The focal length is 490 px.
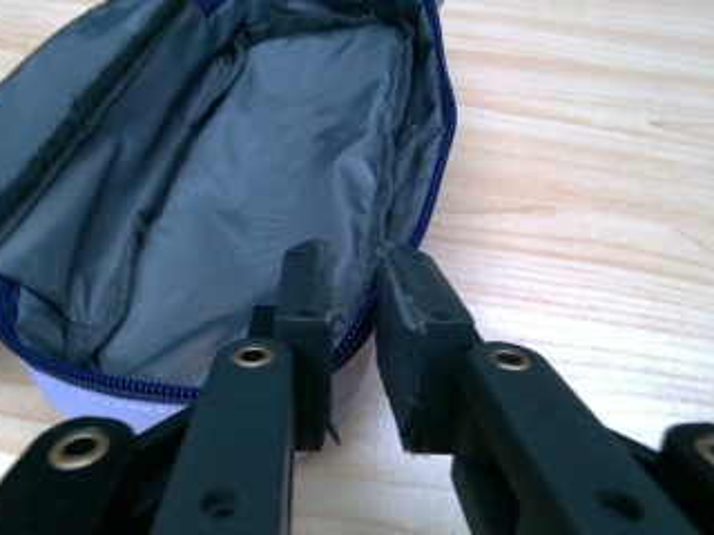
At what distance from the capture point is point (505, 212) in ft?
0.637

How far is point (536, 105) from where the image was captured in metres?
0.232

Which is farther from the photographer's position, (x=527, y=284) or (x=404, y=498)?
(x=527, y=284)

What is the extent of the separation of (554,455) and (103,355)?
0.144 meters

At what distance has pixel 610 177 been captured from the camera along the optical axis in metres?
0.206

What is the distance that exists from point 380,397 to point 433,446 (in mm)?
63

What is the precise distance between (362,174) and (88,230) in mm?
104

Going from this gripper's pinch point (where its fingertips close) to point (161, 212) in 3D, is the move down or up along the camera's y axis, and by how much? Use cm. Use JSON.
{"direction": "up", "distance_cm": 2.8}

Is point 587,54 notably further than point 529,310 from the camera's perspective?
Yes

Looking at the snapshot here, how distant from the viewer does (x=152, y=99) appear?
0.198m

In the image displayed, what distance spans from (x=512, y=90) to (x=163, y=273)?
0.181m

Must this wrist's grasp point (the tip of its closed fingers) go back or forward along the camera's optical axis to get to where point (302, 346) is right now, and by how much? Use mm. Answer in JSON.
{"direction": "back", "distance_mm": 35}

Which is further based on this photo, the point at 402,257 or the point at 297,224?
the point at 297,224

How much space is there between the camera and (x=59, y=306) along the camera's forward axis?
0.153 meters

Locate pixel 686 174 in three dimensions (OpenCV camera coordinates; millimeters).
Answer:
(132, -37, 206)

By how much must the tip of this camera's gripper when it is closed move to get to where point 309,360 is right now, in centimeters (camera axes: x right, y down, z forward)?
(-0.7, 0.9, -3.4)

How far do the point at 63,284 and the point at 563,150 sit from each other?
204 mm

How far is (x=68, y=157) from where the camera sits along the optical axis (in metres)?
0.163

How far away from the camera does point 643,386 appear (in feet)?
0.507

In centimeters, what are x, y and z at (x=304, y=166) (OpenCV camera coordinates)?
(-2.2, -4.2, 20.0)

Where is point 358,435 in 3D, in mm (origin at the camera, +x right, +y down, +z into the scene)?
(0, 50, 144)

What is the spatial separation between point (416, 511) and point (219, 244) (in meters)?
0.110

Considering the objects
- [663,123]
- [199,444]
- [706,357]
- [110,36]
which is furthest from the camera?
[663,123]

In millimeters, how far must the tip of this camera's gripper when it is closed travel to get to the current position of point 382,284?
14

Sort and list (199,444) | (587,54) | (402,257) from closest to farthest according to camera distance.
(199,444) → (402,257) → (587,54)

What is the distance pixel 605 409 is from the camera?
150 mm

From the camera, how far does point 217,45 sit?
240mm
